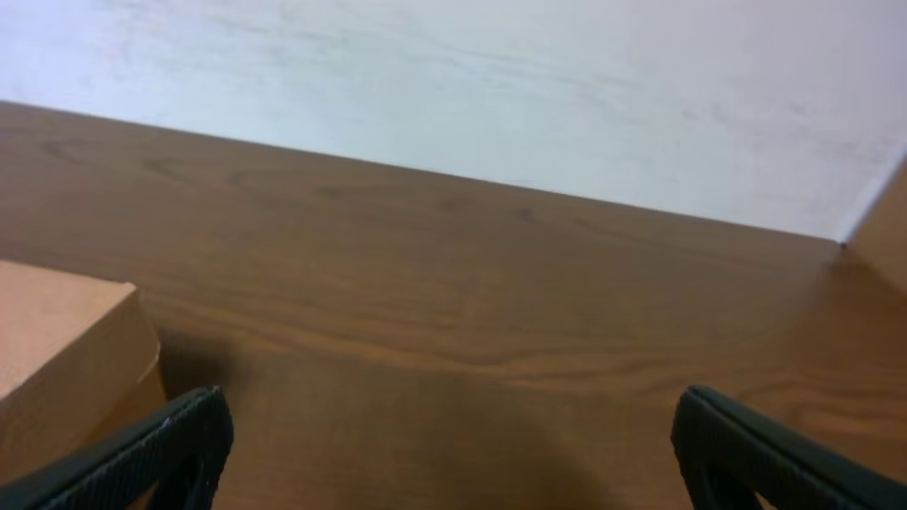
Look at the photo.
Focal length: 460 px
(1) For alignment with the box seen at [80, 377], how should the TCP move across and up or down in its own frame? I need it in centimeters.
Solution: To line the gripper up with the box seen at [80, 377] in its own frame, it should move 14.0 centimeters left and 4.3 centimeters down.
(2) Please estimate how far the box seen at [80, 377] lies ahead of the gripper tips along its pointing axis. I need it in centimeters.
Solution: In the gripper's forward direction, the gap from the tips to the box seen at [80, 377] measures 6.4 centimeters.
